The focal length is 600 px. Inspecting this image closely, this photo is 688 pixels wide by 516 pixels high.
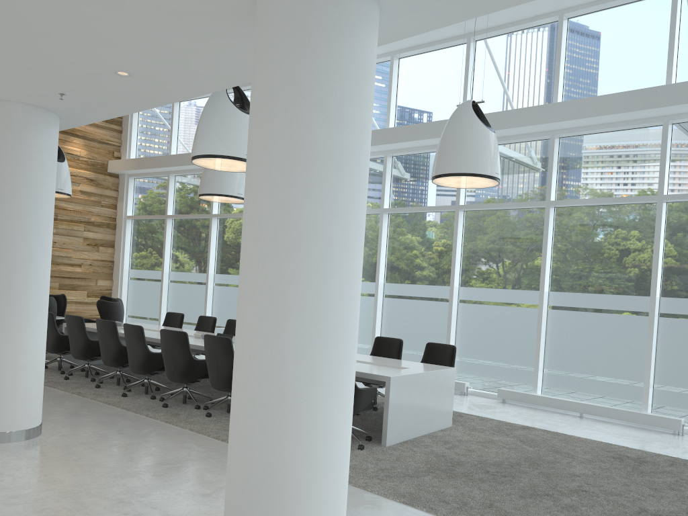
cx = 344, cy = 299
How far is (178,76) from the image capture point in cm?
443

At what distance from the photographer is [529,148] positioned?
9.64m

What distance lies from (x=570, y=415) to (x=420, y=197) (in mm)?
4619

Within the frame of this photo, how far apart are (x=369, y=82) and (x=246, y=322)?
1384 millimetres

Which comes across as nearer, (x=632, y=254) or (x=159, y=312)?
(x=632, y=254)

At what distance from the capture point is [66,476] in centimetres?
465

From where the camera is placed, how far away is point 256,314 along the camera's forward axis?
2943 millimetres

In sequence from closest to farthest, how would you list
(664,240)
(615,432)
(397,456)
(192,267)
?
(397,456), (615,432), (664,240), (192,267)

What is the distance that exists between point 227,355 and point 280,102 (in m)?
4.45

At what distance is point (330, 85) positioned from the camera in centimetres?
289

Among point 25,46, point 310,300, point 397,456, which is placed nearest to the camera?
point 310,300

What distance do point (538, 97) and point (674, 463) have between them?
19.7ft

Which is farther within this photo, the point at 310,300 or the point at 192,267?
the point at 192,267

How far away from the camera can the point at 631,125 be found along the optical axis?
8.50 meters

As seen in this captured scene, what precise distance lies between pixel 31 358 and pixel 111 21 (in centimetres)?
337

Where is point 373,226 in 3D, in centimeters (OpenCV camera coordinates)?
(57, -141, 1156)

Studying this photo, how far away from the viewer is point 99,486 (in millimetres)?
4479

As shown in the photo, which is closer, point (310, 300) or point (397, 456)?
point (310, 300)

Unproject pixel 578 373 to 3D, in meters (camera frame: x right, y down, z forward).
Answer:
(3.54, 1.13, 9.01)

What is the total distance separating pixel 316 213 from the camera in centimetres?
289

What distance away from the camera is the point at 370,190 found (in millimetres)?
11624

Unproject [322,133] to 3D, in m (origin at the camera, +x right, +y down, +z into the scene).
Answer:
(-0.11, -0.80, 2.89)

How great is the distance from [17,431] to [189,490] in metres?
2.10
